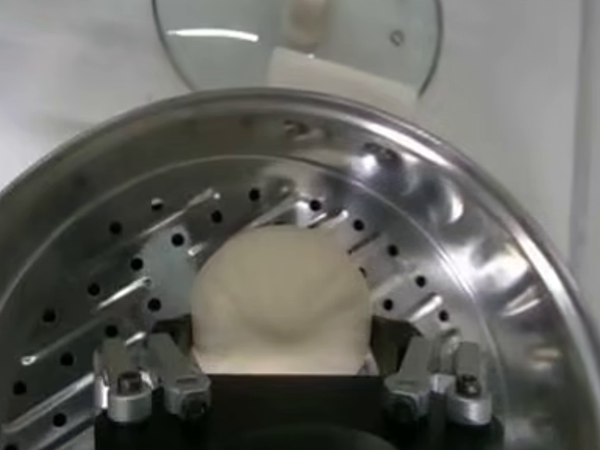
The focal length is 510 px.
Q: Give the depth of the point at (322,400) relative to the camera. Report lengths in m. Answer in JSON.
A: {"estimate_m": 0.157}
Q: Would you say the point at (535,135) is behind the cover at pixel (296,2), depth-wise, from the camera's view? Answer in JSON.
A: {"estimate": true}
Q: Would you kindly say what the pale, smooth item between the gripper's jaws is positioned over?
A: It is over the perforated metal steamer tray.
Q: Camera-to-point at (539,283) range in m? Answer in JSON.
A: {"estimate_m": 0.258}
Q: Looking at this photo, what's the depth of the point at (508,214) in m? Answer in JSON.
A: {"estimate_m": 0.262}
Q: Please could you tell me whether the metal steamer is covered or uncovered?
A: The steamer is uncovered.
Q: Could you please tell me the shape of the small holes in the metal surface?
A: Round
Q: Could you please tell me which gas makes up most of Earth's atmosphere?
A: Nitrogen
